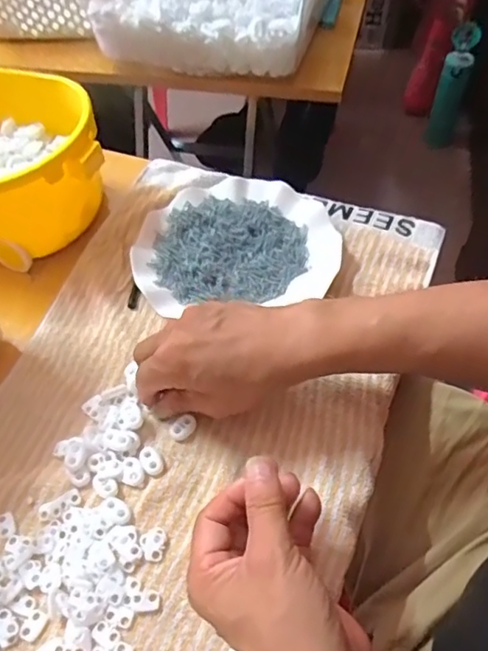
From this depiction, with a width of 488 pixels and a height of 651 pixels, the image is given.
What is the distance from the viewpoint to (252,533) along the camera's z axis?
272 millimetres

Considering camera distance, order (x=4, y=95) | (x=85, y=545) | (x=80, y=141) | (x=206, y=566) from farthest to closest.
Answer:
(x=4, y=95) → (x=80, y=141) → (x=85, y=545) → (x=206, y=566)

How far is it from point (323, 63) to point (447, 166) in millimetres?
949

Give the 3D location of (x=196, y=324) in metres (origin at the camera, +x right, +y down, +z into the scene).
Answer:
(-0.033, 0.001, 0.367)

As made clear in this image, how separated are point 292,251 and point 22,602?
357mm

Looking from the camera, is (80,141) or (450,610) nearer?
(450,610)

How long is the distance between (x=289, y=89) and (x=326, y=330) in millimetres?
476

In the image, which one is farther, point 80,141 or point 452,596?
point 80,141

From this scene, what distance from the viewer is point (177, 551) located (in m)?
0.348

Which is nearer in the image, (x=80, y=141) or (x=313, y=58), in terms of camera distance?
(x=80, y=141)

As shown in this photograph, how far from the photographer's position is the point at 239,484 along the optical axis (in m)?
0.309

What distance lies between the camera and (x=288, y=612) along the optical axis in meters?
0.243

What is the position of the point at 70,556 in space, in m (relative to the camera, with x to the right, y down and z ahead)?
(-0.118, 0.156, 0.344)

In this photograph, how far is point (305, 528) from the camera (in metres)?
0.319

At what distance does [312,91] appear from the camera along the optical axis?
2.349 feet

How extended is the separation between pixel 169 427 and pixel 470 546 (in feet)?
0.810

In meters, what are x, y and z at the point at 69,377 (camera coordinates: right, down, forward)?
(-0.145, 0.045, 0.439)

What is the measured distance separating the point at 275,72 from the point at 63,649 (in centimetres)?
64.3

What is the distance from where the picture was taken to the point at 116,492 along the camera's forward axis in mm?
371

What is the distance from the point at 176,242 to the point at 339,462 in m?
0.254

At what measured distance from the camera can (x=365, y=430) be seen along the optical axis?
1.310 ft

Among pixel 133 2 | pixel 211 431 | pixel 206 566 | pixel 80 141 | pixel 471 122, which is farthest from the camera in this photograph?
pixel 471 122

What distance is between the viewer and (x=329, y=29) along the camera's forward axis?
81.0 cm
